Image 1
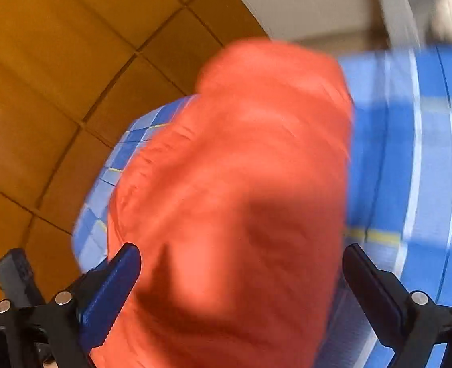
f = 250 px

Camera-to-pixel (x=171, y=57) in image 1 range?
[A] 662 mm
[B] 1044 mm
[B] 1044 mm
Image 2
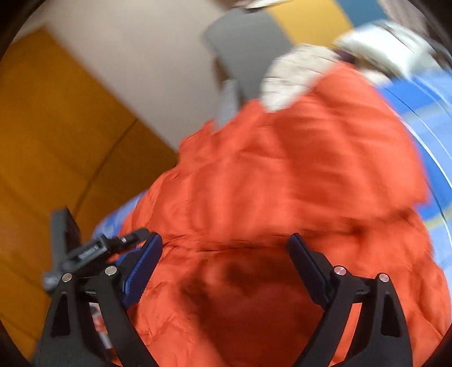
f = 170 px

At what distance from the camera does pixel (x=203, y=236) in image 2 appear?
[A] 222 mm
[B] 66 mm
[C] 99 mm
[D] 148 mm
[A] 222 mm
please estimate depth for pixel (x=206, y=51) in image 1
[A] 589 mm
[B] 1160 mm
[B] 1160 mm
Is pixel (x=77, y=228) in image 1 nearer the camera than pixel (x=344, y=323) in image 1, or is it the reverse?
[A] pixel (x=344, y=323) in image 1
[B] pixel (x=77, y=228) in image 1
[A] pixel (x=344, y=323) in image 1
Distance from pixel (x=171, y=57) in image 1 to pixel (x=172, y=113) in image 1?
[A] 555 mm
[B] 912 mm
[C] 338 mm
[A] 555 mm
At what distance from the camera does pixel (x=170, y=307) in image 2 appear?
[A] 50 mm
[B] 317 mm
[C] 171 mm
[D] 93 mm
[C] 171 mm
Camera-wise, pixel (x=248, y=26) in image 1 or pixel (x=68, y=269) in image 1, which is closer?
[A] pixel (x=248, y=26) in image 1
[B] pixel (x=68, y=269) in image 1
[B] pixel (x=68, y=269) in image 1
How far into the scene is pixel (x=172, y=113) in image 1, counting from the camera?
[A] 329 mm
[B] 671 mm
[B] 671 mm
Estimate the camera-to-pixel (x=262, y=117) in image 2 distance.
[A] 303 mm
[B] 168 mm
[A] 303 mm
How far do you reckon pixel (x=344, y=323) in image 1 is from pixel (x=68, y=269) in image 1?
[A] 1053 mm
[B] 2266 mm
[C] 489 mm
[A] 1053 mm
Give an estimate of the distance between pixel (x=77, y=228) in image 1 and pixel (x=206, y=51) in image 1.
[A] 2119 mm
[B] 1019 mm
[B] 1019 mm
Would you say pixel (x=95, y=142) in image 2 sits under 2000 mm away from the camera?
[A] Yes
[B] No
[A] Yes
